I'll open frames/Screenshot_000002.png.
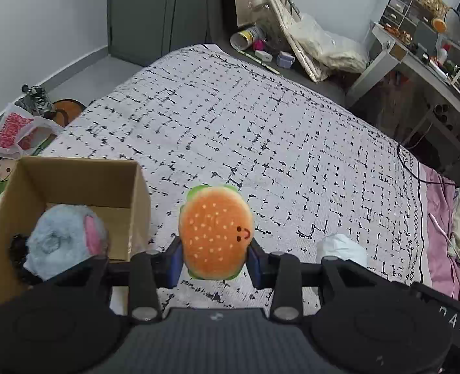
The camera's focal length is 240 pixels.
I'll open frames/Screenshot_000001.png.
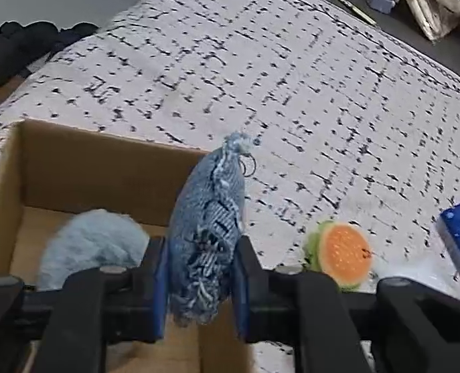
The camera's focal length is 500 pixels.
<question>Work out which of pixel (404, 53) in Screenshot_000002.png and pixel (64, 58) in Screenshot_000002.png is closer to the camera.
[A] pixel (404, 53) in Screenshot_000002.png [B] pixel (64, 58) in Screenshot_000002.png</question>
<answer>[A] pixel (404, 53) in Screenshot_000002.png</answer>
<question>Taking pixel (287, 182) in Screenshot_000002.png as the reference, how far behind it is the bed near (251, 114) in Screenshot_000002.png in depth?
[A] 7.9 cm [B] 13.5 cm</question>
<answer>[A] 7.9 cm</answer>
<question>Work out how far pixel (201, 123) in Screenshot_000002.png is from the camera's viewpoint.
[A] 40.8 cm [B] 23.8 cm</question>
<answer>[A] 40.8 cm</answer>
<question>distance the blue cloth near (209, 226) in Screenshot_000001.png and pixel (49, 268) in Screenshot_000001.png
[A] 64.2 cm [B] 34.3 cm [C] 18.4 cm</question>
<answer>[C] 18.4 cm</answer>
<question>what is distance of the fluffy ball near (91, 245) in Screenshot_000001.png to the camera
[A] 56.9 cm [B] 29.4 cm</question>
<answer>[B] 29.4 cm</answer>
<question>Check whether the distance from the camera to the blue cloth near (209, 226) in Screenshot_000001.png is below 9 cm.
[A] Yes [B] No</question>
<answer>[B] No</answer>
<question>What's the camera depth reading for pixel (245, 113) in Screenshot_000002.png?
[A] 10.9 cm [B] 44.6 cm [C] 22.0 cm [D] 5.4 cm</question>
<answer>[B] 44.6 cm</answer>
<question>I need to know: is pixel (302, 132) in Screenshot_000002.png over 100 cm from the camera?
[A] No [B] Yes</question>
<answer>[A] No</answer>
